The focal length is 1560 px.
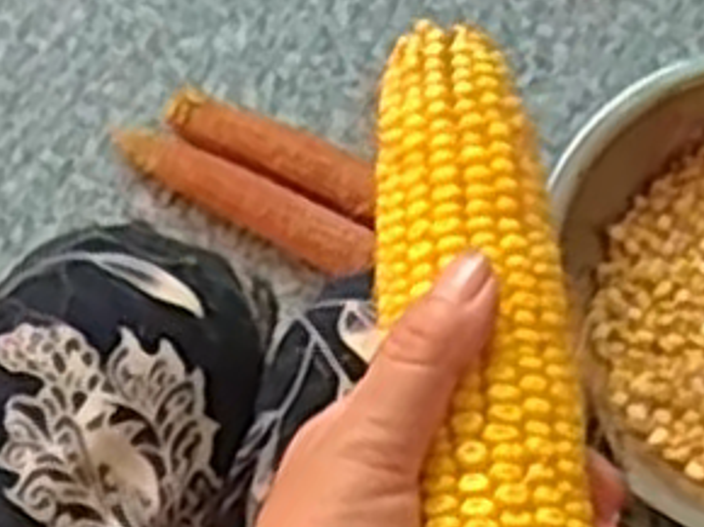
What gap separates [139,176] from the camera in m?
0.936

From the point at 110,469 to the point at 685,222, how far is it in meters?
0.528

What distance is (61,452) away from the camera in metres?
0.442

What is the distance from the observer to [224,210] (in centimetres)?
92.2

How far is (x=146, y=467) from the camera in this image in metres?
0.449

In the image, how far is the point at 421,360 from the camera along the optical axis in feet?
1.173

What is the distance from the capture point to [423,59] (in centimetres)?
40.5

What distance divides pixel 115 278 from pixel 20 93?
0.531 metres

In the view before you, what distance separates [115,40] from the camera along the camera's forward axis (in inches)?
38.38

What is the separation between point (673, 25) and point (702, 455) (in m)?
0.275

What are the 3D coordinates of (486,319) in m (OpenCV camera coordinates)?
(0.031, 0.013, 0.364)

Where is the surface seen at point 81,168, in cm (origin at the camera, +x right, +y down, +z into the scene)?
(-16.4, -5.7, 95.1)

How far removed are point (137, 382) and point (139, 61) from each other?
0.545m

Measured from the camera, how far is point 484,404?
0.366m

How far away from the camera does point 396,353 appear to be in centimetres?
36.0

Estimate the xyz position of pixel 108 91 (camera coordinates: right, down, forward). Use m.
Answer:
(-0.150, -0.106, 0.963)

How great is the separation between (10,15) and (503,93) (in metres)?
0.645
